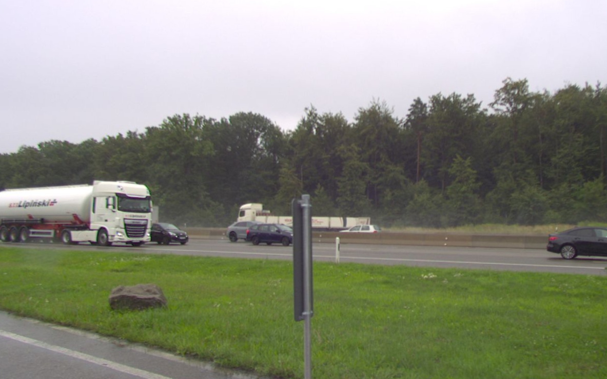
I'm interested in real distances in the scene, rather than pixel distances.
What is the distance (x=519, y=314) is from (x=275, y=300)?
4.45 meters

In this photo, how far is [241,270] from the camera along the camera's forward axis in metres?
18.0

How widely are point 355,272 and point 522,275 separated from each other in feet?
16.8

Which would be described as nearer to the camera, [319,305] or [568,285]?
[319,305]

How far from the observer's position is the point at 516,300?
11.0 metres

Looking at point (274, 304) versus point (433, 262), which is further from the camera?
point (433, 262)

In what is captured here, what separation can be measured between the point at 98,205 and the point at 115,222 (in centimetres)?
136

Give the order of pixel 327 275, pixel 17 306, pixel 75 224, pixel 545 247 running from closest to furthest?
pixel 17 306 → pixel 327 275 → pixel 545 247 → pixel 75 224

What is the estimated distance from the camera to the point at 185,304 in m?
9.42

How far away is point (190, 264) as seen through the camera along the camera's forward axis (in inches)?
796

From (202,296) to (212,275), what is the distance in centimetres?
681

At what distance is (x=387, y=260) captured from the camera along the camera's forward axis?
2072 centimetres

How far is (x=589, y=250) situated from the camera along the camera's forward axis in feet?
67.5

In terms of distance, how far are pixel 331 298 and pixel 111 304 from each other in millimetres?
4199

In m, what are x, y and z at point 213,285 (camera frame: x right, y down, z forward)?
(-2.31, 2.47, 13.53)

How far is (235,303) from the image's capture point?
31.4 ft

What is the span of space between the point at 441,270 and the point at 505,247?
19310mm

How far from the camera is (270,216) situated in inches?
2282

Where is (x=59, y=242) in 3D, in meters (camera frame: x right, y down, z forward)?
(-15.50, 3.37, 34.29)

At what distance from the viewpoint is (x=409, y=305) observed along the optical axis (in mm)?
9394

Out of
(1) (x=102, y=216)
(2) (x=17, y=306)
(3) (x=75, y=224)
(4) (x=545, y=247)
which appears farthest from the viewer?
(3) (x=75, y=224)

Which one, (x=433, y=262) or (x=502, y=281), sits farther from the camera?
(x=433, y=262)

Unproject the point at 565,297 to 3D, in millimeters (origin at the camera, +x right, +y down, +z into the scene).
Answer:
(6044, 2413, 11164)
